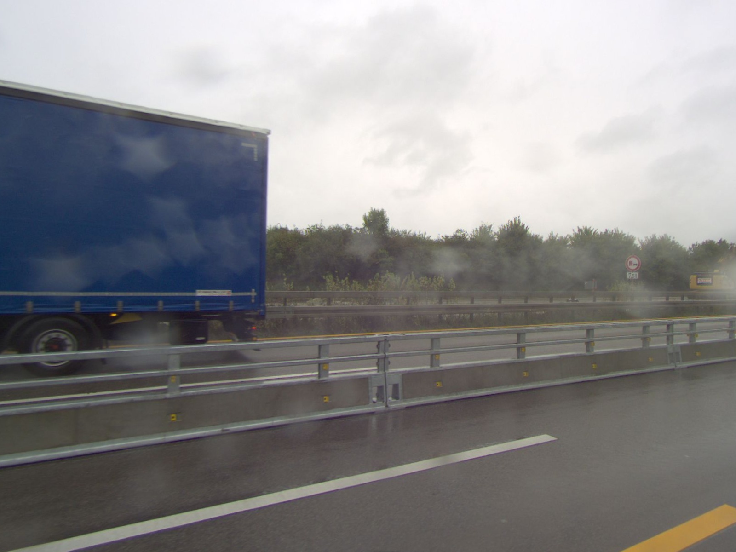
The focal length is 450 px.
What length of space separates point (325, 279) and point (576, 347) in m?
4.49

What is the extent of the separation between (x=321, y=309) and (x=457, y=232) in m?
41.5

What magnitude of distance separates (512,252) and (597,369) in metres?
44.7

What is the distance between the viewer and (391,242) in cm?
4284

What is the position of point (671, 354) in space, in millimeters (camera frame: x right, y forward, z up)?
(5580, 8066, -1386)

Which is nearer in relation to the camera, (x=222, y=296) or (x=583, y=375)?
(x=583, y=375)

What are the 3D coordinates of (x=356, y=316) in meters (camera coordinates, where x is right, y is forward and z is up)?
(-0.35, 13.98, -1.20)

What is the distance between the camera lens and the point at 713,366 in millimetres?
8189

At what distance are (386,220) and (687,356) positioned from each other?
3753 cm

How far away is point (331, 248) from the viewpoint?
8.52m

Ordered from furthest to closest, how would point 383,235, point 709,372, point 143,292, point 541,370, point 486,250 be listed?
point 486,250 > point 383,235 > point 709,372 > point 143,292 > point 541,370

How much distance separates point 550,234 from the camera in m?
55.3

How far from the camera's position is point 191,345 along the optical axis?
4346 millimetres

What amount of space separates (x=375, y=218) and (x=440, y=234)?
11099 mm

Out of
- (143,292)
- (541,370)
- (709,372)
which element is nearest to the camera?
(541,370)

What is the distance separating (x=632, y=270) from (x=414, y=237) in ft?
88.2

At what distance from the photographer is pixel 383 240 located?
142 ft

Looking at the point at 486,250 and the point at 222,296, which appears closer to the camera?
the point at 222,296

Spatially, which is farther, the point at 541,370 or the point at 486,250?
the point at 486,250

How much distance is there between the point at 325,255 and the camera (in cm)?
853

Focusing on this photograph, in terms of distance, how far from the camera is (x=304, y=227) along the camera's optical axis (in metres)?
8.41

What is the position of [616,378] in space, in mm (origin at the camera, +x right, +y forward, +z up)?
(4349, 7722, -1727)

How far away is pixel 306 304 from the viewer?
8.45 meters
